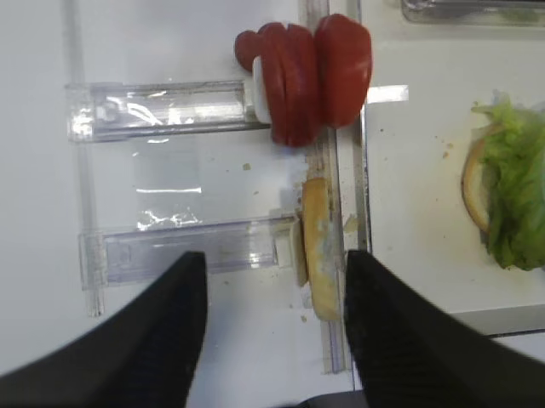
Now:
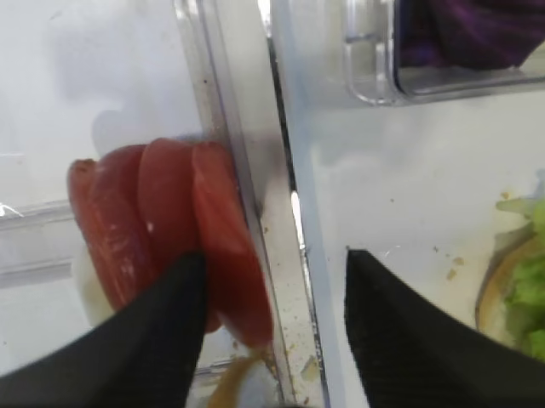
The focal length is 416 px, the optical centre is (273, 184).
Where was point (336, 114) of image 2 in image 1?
[379, 43]
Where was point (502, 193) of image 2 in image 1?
[474, 101]
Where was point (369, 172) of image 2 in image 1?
[396, 81]
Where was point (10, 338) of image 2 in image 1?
[139, 181]
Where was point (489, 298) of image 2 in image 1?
[470, 167]
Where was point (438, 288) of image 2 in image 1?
[437, 165]
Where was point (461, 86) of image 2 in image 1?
[448, 34]
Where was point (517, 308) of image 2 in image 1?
[488, 165]
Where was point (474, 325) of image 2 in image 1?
[461, 193]
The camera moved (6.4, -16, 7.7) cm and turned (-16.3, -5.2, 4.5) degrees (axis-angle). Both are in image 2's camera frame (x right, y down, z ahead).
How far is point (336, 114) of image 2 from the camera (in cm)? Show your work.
Same point in image 1: (379, 43)
Lens distortion: small
Without the rotation = (379, 43) rotated by (16.3, 5.2, -4.5) degrees = (423, -126)
Shift in y = -126 − 114 = -240 px
Pixels from centre = -126 − 184 = -310 px
Depth = (focal length × move down − pixels from centre × move ahead) ÷ shift = (416 × (-16) − (-310) × 7.7) ÷ (-240) = (-6656 − (-2387)) ÷ (-240) = -4269 ÷ (-240) = 17.8 cm
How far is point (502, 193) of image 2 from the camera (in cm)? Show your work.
Same point in image 1: (474, 101)
Lens distortion: small
Without the rotation = (474, 101) rotated by (16.3, 5.2, -4.5) degrees = (537, -63)
Shift in y = -63 − 193 = -256 px
Pixels from centre = -63 − 184 = -247 px
Depth = (focal length × move down − pixels from centre × move ahead) ÷ shift = (416 × (-16) − (-247) × 7.7) ÷ (-256) = (-6656 − (-1901.9)) ÷ (-256) = -4754.1 ÷ (-256) = 18.6 cm
